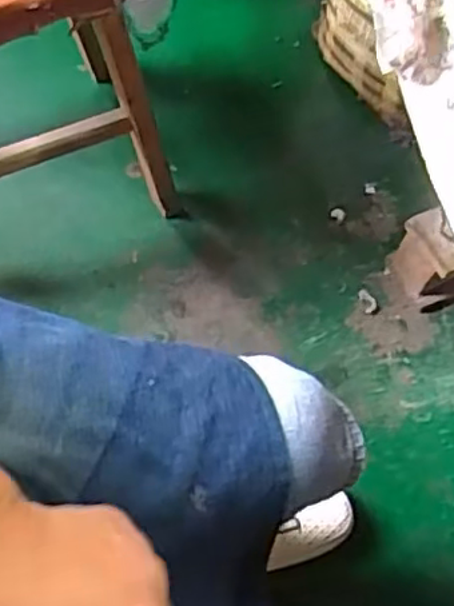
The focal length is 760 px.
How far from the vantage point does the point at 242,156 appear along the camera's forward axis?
1.195 m

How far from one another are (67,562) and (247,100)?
40.33 inches

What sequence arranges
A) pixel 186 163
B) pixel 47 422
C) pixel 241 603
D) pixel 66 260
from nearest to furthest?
pixel 47 422 < pixel 241 603 < pixel 66 260 < pixel 186 163

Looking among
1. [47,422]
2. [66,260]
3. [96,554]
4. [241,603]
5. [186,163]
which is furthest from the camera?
[186,163]

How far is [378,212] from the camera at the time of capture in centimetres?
120.7

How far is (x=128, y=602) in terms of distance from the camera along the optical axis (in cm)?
31.5

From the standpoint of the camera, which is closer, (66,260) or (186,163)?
(66,260)

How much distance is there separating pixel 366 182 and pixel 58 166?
49.3 centimetres

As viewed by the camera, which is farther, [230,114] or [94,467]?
[230,114]

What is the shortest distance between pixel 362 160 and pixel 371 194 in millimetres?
68

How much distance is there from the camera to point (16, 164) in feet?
2.946

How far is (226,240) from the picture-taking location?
113.9cm

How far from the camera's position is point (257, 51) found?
1351 mm

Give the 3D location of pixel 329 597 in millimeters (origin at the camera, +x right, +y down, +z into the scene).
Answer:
(115, 337, 934)

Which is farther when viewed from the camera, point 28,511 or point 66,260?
point 66,260

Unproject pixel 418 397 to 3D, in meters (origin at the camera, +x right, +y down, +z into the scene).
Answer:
(0.258, 0.124, 1.079)

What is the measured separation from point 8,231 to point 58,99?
0.256 m

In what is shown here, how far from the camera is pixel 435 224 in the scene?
1055 millimetres

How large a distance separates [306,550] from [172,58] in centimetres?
85.0

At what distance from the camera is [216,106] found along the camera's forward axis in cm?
123.5

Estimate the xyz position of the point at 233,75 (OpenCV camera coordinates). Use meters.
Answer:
(0.010, -0.396, 1.281)

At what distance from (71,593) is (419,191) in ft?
3.441

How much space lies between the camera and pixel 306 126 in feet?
4.234
